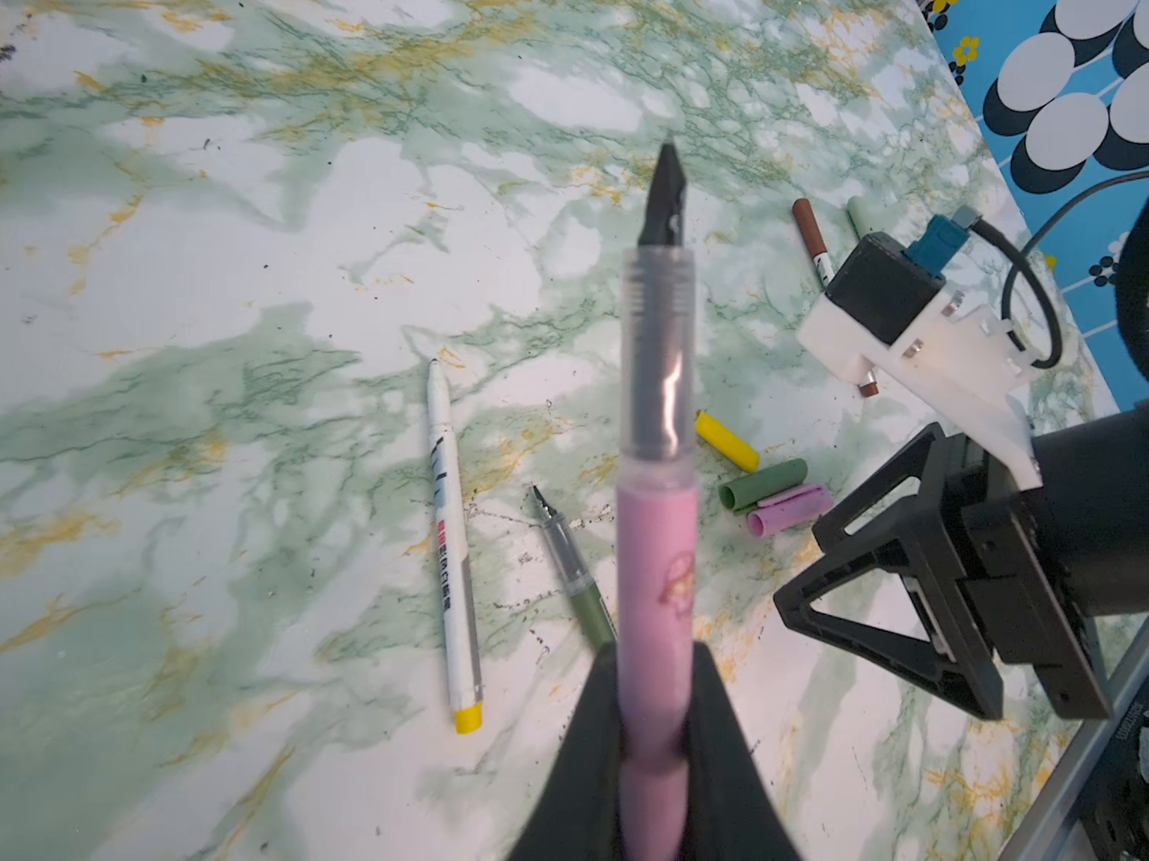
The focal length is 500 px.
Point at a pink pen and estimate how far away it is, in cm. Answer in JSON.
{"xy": [656, 320], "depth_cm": 6.5}
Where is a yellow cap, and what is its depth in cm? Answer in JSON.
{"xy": [466, 719], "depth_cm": 17.3}
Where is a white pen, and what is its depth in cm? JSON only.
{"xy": [462, 644], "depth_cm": 17.9}
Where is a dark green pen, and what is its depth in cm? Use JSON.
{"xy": [581, 588], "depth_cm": 20.6}
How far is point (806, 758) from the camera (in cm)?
23.9
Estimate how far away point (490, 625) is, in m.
0.194
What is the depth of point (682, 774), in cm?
7.4
